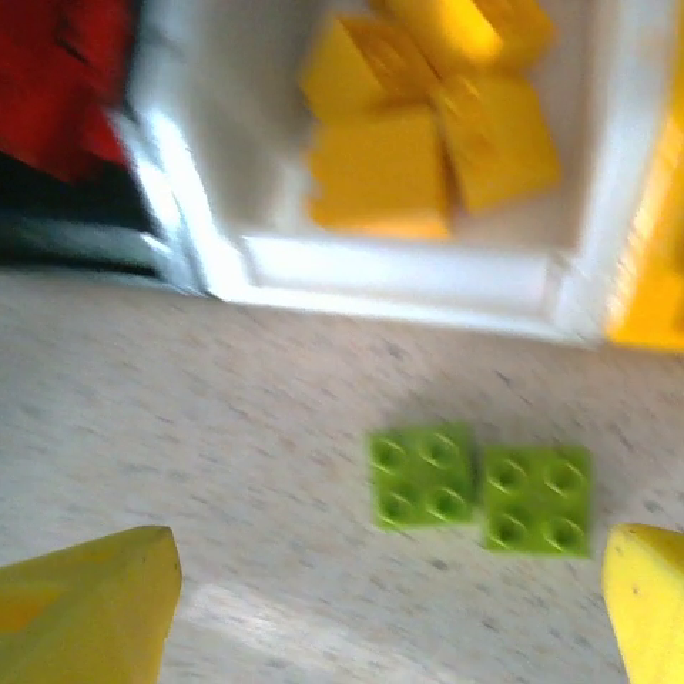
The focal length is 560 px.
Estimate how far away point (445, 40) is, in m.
0.171
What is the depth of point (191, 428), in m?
0.213
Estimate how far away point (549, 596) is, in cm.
17.9
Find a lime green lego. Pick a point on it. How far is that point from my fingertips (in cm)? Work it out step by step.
Where the fingertips would meet: pixel (389, 554), depth ~ 9.3 cm
Lime green lego: pixel (536, 485), depth ~ 16.3 cm
Forward = object depth - fingertip depth = 16.3 - 9.3 = 7.0 cm
Right of the fingertips ~ 4.4 cm
Down from the fingertips ~ 0.6 cm
Distance = sqrt(forward**2 + right**2 + down**2) = sqrt(7.0**2 + 4.4**2 + 0.6**2) = 8.3 cm
